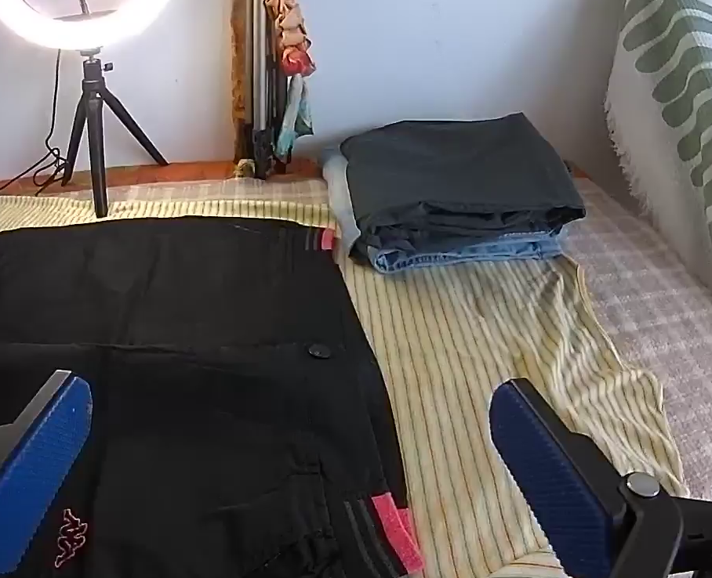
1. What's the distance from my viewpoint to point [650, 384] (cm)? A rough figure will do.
37 cm
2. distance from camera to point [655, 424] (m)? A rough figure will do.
0.34 m
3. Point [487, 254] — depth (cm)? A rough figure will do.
49 cm
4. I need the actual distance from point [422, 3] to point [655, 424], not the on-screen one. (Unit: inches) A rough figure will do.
23 in
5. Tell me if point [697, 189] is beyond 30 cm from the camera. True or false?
true
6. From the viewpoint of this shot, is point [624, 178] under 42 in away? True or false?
true
